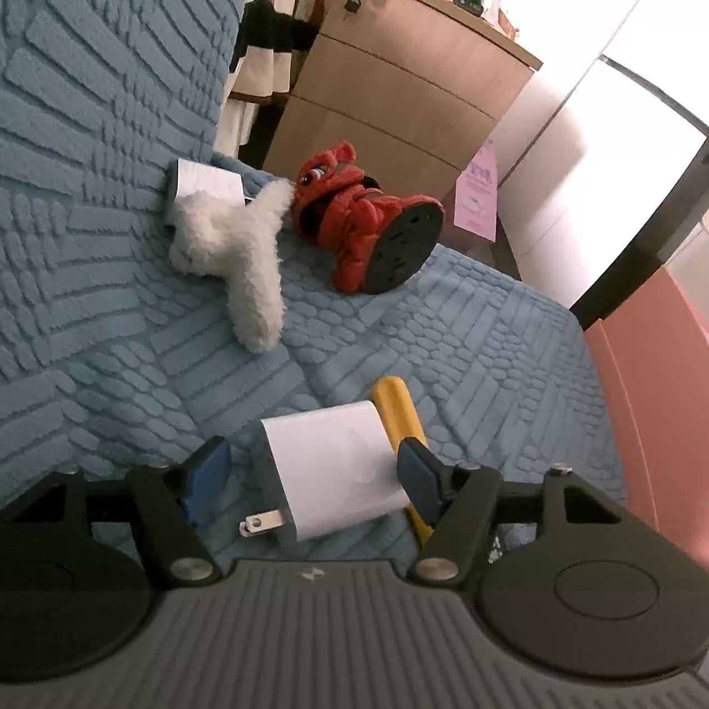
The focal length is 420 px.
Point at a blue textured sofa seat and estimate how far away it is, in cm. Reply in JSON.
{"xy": [455, 345], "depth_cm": 26.7}
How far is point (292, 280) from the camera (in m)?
0.25
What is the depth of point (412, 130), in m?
0.76
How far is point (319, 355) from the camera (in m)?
0.22
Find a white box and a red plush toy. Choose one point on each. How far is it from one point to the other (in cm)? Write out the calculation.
White box: at (204, 181), depth ~ 22.4 cm
Red plush toy: at (361, 205), depth ~ 20.9 cm
Offset in the image plane ~ 9.2 cm
Depth offset = 22.4 - 20.9 = 1.5 cm
Total distance = sqrt(offset in the image plane**2 + depth offset**2) = sqrt(9.2**2 + 1.5**2) = 9.3 cm
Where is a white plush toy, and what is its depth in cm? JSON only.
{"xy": [233, 250], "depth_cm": 19.8}
